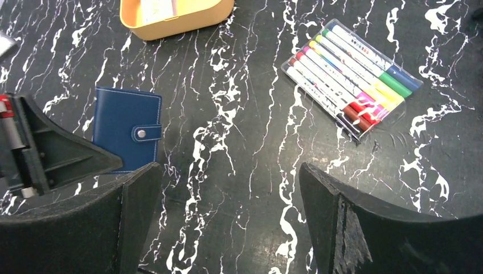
Laterally, the orange tray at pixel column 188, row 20 lies away from the gripper tips by 7.2 cm to the left.
The distance from the camera to the orange tray is 38.5 cm.
